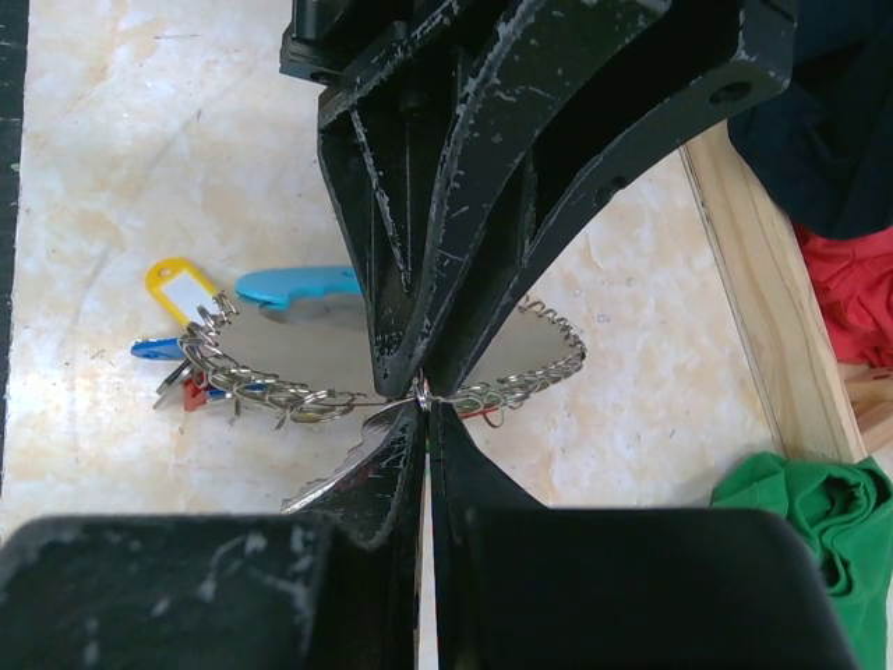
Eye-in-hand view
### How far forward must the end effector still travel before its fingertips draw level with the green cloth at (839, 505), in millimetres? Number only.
62

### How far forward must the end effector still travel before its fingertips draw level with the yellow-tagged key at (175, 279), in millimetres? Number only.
99

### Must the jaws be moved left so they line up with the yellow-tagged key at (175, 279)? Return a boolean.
true

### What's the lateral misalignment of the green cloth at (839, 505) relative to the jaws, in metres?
0.260 to the right

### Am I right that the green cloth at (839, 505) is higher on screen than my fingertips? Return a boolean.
false

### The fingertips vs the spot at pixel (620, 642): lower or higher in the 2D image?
higher

